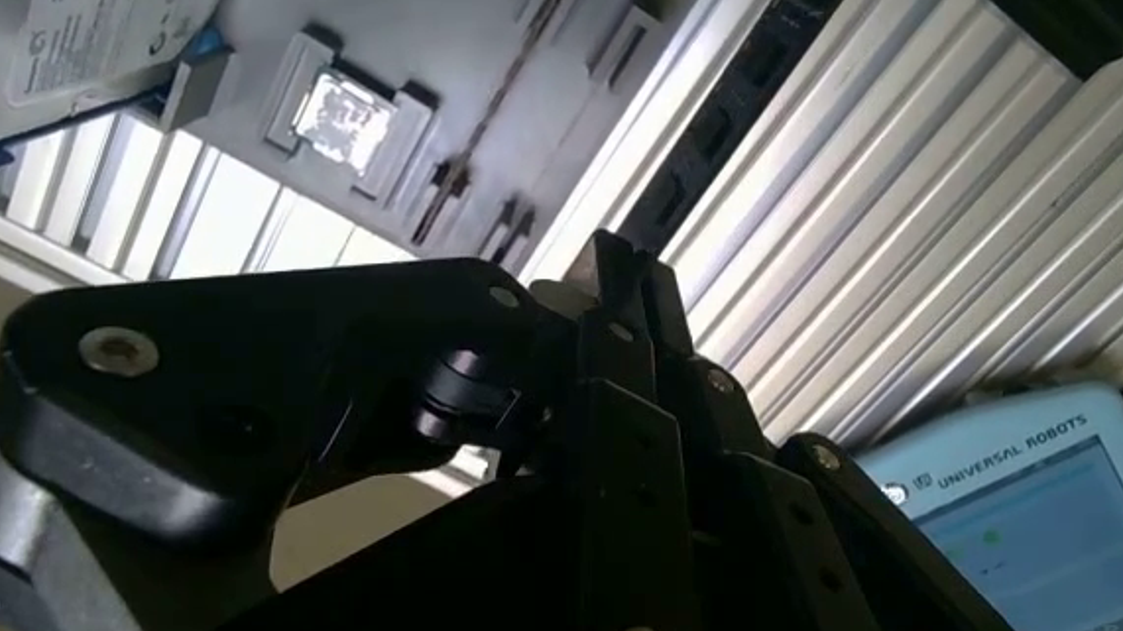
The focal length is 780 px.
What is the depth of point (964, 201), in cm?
37.4
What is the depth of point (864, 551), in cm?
10.0
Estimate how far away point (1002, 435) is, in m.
0.398
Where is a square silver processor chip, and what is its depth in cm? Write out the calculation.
Location: (343, 122)
Edges: (306, 99), (381, 142)
Span in the image = √((381 − 306)² + (142 − 99)²) = 86 px
Actual span ≈ 3.7 cm
Depth = focal length × actual span ÷ span in the image = 780 × 3.7 ÷ 86 = 33.6 cm
